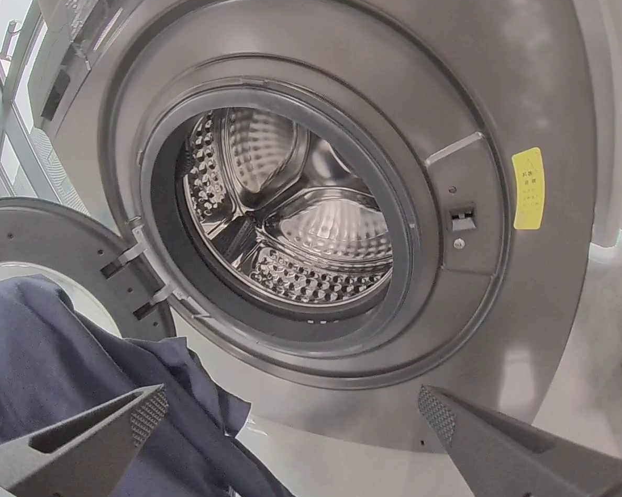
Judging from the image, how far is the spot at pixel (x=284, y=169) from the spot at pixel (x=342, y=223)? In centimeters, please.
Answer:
16.2
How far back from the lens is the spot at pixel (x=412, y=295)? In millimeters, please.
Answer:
232
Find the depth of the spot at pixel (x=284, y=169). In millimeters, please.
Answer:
532
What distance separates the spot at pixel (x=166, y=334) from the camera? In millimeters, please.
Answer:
367
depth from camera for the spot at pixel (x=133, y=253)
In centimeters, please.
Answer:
33.5
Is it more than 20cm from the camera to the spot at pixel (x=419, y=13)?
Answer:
No
